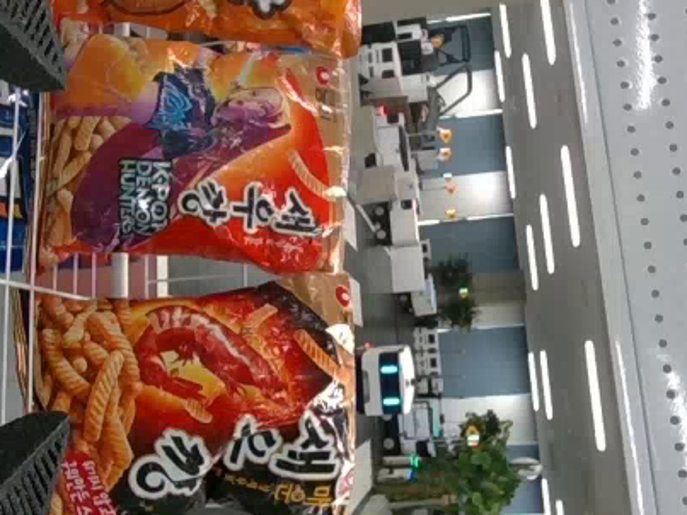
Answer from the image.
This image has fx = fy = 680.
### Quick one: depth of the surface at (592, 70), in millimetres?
464 millimetres or so.

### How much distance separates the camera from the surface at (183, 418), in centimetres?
Estimated at 38.2 centimetres.

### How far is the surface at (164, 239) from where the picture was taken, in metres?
That's 0.415 metres.

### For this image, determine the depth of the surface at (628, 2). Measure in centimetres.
Maybe 46.6 centimetres.

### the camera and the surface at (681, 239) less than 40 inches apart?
Yep.

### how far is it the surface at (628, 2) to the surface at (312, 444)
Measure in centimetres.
36.8 centimetres or so.

